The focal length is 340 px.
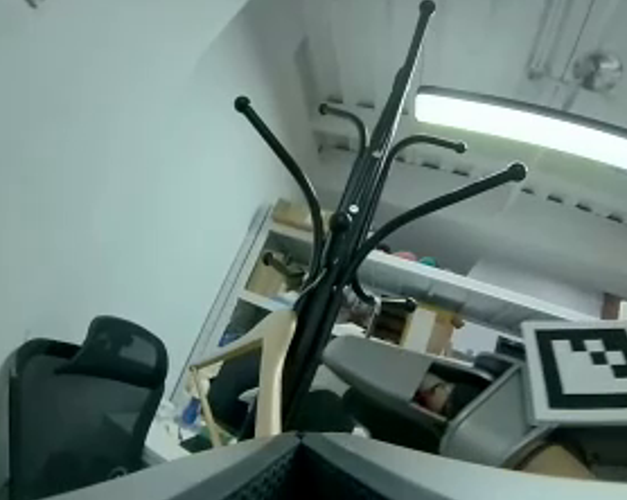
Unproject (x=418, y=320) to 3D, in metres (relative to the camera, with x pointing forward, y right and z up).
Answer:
(1.901, 0.607, -0.410)

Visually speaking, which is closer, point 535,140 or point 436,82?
point 535,140

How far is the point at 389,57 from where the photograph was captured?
186.0 centimetres

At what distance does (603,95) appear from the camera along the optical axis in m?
1.428

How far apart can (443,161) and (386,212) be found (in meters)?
0.605

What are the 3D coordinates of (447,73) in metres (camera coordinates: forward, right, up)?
(1.786, 0.782, 1.029)

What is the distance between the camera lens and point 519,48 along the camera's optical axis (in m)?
1.441

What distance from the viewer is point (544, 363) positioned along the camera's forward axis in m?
0.138

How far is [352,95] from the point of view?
2.268m

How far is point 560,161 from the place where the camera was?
2019 millimetres

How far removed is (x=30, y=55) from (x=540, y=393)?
2.724 feet

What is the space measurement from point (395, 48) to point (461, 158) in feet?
3.333

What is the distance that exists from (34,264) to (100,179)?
9.93 inches

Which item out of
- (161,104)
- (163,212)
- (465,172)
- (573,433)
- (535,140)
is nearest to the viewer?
(573,433)

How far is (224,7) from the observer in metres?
0.915

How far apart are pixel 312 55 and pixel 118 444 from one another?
2.289 metres

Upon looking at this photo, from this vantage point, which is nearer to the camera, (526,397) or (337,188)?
(526,397)

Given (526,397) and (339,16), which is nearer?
(526,397)

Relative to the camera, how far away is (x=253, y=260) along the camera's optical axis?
1885mm

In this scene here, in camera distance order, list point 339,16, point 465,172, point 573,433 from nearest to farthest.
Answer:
point 573,433 → point 339,16 → point 465,172

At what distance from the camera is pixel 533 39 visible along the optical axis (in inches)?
53.62

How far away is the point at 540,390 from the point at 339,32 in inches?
85.27

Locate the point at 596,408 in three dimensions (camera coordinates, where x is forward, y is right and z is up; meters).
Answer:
(0.110, 0.117, -0.065)
